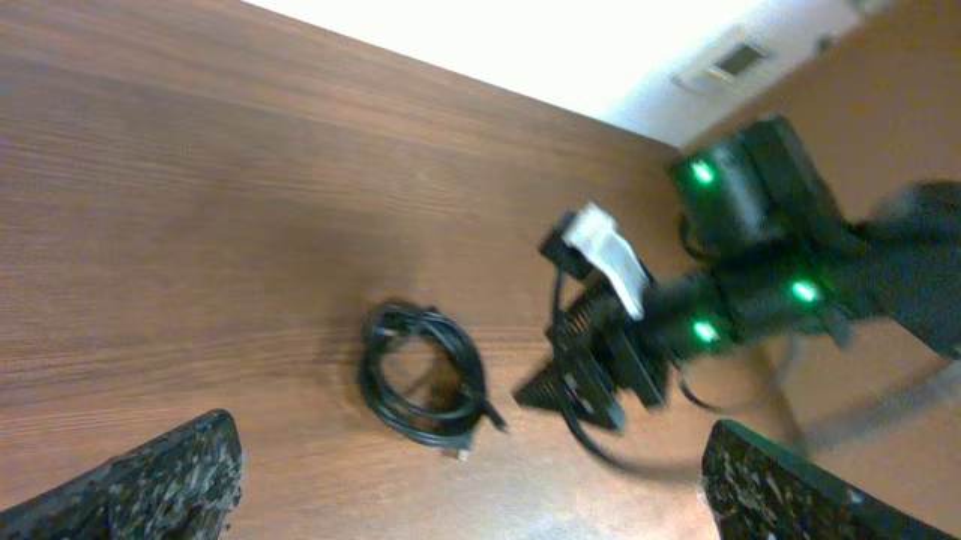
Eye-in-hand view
Q1. the coil at column 425, row 393 less than 0.7 m from the end effector fingertips
[A] Yes
[B] No
A1. A

